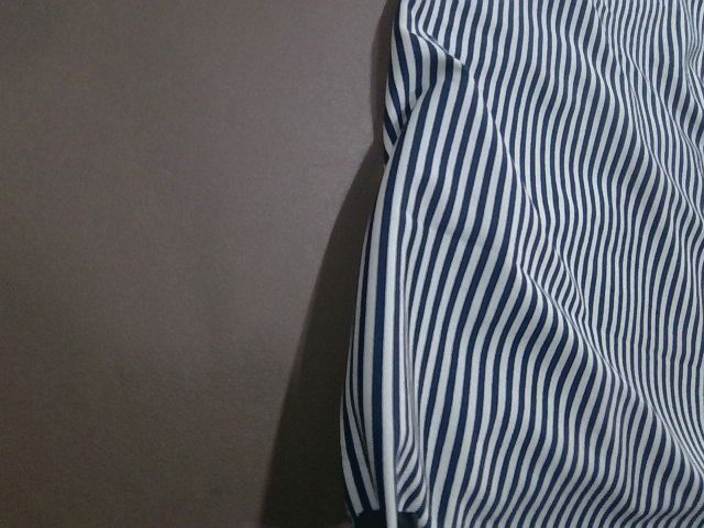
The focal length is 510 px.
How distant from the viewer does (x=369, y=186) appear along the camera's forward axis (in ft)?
0.66

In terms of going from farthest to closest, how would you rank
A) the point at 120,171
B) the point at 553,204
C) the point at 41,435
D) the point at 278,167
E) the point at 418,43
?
1. the point at 553,204
2. the point at 418,43
3. the point at 278,167
4. the point at 120,171
5. the point at 41,435

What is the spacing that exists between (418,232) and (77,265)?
0.395 ft

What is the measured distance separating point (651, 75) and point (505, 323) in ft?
0.64

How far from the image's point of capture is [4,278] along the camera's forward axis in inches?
5.58

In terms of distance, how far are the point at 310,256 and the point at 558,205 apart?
0.432 ft

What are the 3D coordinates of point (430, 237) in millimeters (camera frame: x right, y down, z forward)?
(31, -12, 205)

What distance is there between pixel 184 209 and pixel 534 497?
0.17 meters

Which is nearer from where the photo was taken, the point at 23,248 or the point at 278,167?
the point at 23,248

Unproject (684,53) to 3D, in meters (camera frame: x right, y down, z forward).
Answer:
(0.205, -0.132, 0.313)

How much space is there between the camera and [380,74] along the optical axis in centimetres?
21.3

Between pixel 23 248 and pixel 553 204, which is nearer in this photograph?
pixel 23 248

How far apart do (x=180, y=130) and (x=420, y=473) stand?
0.14 meters

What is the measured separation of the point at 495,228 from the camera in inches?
8.39

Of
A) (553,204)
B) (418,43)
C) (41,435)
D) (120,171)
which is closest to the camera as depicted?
(41,435)

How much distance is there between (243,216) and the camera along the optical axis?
0.577 feet

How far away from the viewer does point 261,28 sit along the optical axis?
0.630ft

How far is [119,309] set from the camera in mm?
154

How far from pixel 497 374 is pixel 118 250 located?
0.487ft

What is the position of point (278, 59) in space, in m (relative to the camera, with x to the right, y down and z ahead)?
(-0.028, -0.078, 0.193)

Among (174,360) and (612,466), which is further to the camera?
(612,466)

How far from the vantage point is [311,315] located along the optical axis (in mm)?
181

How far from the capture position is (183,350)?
0.16 metres
